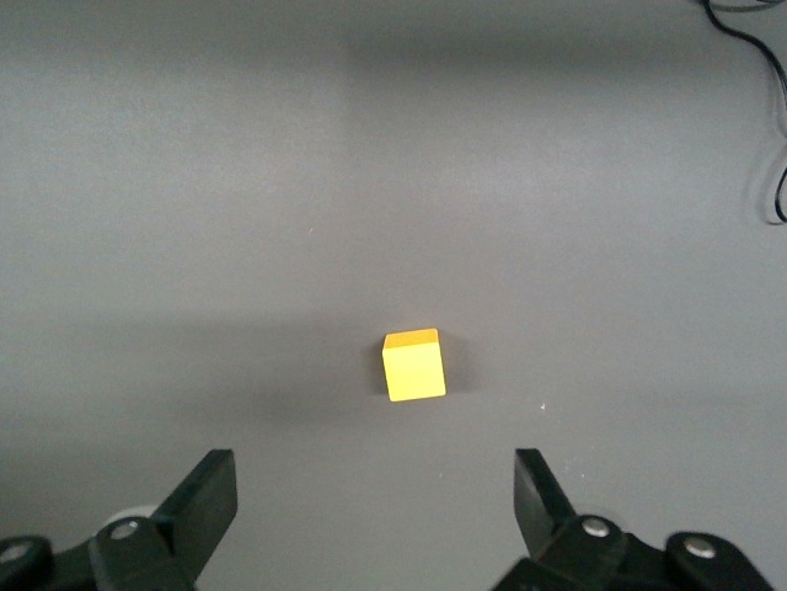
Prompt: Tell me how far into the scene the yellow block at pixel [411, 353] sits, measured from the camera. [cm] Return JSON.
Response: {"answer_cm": 41.3}

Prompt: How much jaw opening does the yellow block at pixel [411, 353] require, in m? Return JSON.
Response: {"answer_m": 0.048}

